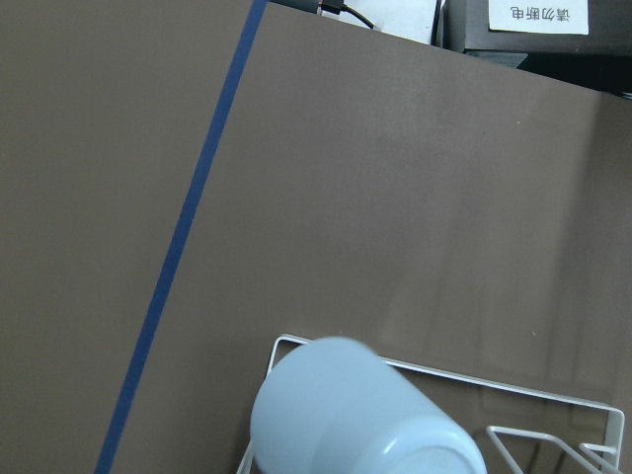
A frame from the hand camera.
[request] What distance is pixel (x=601, y=344) from the camera at? A rough figure will do. Tell me briefly.
[reply] Pixel (x=601, y=344) sits about 306 mm away.
[request] Depth to pixel (x=443, y=283), please. A rough figure will do. Tell me briefly.
[reply] The camera is 311 mm from pixel (x=443, y=283).
[request] Give me the range from the camera to pixel (x=40, y=254). A rough figure will do. Tell me briefly.
[reply] 317 mm or so.
[request] Compute the depth of pixel (x=173, y=100) in camera coordinates. A rough figure will do. Tell me briefly.
[reply] Its depth is about 325 mm.
[request] What's the distance from my viewpoint to pixel (x=248, y=99)? A rough figure will do. Tell me briefly.
[reply] Approximately 325 mm.
[request] Would pixel (x=373, y=79) be more than 170 mm from the camera in this shot? (yes/no)
[reply] Yes.
